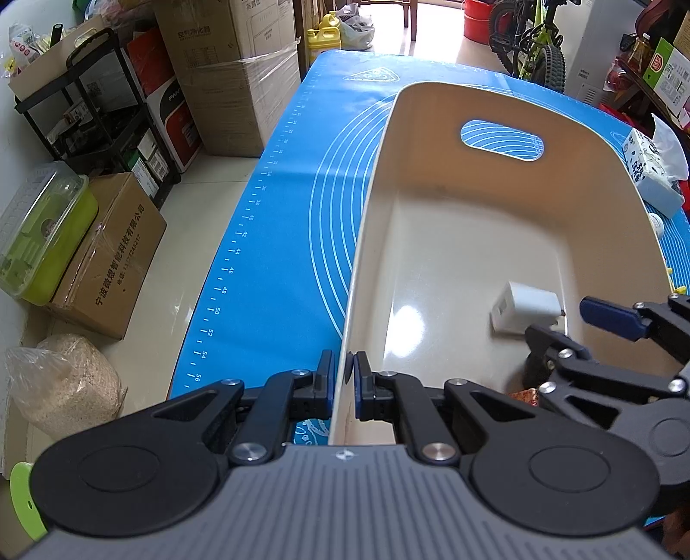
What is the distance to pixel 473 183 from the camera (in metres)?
0.285

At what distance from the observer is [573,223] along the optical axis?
25.1 cm

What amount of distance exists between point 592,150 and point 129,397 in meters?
0.947

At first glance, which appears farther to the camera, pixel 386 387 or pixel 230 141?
pixel 230 141

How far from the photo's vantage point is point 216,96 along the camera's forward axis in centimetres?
76.8

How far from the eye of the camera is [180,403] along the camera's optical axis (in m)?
0.072

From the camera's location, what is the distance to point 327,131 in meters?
0.357

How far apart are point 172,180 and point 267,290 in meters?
0.904

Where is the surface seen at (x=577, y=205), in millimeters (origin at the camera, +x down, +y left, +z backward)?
(-73, -219, -242)

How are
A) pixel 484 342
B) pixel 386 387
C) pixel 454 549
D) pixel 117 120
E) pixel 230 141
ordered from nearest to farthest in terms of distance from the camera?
1. pixel 454 549
2. pixel 386 387
3. pixel 484 342
4. pixel 117 120
5. pixel 230 141

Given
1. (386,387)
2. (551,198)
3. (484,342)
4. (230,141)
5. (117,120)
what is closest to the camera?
(386,387)

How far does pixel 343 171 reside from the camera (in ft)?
1.061

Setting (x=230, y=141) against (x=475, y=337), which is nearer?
(x=475, y=337)

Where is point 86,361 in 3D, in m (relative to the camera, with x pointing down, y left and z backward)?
(0.185, 0.604, -0.552)

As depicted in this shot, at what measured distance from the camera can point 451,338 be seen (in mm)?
237

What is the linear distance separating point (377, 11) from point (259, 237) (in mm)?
2363

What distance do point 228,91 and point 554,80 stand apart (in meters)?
0.825

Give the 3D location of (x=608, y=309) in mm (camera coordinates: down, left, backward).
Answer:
(16, -158, -146)

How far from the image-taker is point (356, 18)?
1.238 meters

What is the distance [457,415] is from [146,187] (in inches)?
40.06

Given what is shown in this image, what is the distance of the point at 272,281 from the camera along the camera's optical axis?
0.266 metres

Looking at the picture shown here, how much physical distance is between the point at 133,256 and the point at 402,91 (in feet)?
2.620
